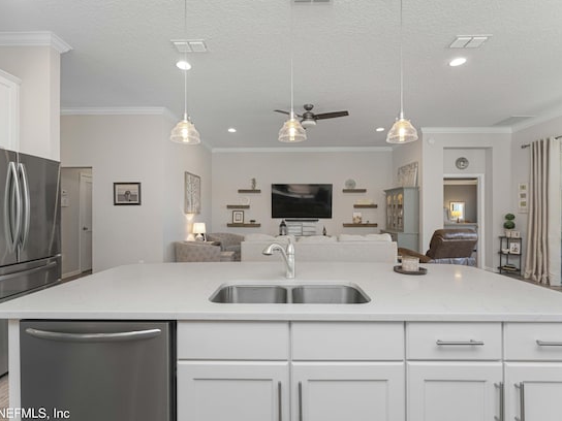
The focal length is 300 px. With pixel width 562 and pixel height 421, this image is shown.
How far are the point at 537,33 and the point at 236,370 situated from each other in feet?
12.1

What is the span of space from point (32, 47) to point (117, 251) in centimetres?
290

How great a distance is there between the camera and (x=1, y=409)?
6.44ft

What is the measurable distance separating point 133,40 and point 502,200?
663cm

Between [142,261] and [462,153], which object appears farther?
[462,153]

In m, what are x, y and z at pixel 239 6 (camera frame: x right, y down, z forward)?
(-0.33, -1.62, 2.43)

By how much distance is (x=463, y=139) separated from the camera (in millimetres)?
5931

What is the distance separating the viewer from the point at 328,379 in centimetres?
120

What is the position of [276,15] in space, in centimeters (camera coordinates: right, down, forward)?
(-4, -161, 253)

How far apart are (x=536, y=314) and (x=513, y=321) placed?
0.29 ft

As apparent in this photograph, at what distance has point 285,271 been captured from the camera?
195cm

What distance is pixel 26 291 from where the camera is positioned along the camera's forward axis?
238 centimetres

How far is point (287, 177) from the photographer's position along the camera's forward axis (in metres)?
7.72

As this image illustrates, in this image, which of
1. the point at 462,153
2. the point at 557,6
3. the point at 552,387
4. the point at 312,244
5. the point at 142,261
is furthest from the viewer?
the point at 462,153

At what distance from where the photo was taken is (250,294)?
175cm

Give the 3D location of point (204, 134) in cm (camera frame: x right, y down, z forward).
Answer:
(-161, -159, 641)

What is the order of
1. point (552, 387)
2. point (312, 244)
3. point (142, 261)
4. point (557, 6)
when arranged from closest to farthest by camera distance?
point (552, 387) → point (557, 6) → point (312, 244) → point (142, 261)

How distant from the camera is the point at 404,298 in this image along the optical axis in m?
1.36

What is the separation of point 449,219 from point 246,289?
8.80 m

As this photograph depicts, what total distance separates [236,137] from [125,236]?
3091mm

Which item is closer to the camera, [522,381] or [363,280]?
[522,381]

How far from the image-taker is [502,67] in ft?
11.1

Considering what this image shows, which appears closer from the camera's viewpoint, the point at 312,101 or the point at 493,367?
the point at 493,367
